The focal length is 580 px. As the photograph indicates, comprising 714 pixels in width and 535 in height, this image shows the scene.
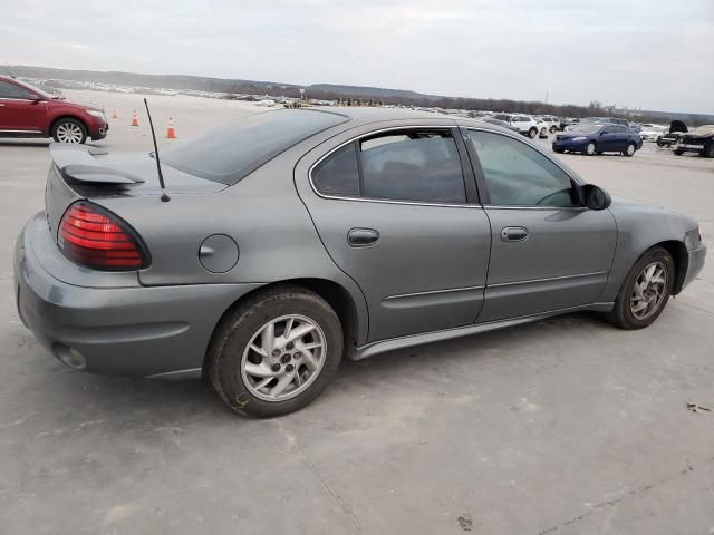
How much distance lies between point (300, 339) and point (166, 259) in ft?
2.52

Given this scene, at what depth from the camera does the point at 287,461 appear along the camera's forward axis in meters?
2.53

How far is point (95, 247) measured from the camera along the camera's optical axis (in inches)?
91.8

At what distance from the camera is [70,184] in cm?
254

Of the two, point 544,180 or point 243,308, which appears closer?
point 243,308

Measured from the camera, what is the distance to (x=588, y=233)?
373 centimetres

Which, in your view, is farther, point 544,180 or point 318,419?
point 544,180

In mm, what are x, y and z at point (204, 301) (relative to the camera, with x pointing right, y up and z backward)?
(-655, -146, -2477)

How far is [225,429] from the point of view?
8.98ft

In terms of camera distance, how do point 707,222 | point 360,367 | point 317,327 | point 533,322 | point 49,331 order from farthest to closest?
point 707,222
point 533,322
point 360,367
point 317,327
point 49,331

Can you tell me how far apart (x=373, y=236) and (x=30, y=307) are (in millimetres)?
1561

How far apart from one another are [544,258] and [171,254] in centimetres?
225

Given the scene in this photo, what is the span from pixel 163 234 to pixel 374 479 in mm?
1362

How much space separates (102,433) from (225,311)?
2.64ft

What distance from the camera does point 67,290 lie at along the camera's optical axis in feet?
7.61

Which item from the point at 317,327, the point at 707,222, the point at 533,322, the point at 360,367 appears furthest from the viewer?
the point at 707,222

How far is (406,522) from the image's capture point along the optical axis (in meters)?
2.23

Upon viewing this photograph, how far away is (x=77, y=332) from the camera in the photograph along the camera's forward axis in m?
2.32

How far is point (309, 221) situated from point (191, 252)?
1.87 feet

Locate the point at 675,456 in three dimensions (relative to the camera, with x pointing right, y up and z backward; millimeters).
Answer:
(1536, -912, -2777)

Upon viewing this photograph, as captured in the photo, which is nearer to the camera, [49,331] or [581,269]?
[49,331]

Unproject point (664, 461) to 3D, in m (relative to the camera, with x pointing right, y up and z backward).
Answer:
(1.45, -0.92, -2.72)

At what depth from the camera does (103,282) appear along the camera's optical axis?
7.60 ft
